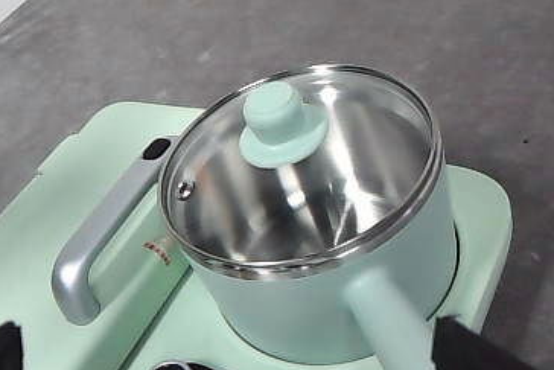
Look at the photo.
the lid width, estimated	0.10 m
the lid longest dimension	0.15 m
